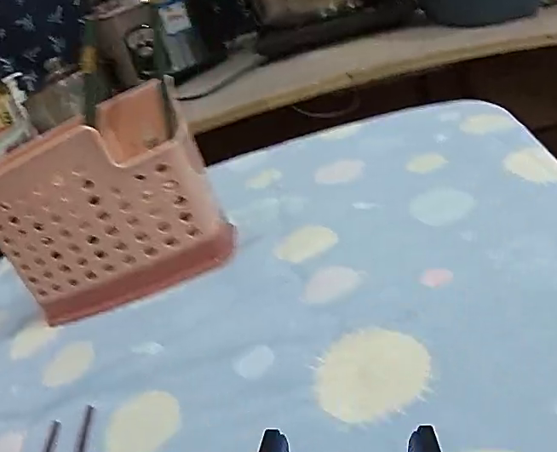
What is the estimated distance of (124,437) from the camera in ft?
0.939

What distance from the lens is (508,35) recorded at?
665 millimetres

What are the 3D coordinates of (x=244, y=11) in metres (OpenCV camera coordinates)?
(-0.094, -0.523, 1.209)

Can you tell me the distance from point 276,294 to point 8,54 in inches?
49.89

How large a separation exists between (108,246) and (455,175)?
0.279 meters

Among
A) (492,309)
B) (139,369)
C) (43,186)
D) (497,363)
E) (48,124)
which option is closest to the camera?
(497,363)

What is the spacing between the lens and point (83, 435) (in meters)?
0.300

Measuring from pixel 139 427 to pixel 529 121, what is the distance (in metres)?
0.786

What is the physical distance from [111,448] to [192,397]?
0.195ft

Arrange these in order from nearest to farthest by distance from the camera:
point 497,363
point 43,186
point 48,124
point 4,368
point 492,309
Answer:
point 497,363
point 492,309
point 43,186
point 4,368
point 48,124

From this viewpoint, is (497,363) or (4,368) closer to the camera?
(497,363)

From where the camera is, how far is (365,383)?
0.845 ft

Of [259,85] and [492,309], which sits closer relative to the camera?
[492,309]

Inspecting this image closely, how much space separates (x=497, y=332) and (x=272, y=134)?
563mm

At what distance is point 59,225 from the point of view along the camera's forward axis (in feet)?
1.283

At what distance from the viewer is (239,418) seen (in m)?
0.268

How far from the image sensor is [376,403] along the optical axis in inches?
9.59

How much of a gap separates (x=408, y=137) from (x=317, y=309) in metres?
0.253

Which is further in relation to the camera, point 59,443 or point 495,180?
point 495,180

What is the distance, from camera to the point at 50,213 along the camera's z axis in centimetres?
38.5

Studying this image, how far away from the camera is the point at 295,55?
2.884 feet

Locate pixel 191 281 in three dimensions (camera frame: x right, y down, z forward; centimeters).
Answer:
(-6.8, 4.2, 40.8)

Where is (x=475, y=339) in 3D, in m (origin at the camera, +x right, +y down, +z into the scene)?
(0.102, 0.057, 0.255)
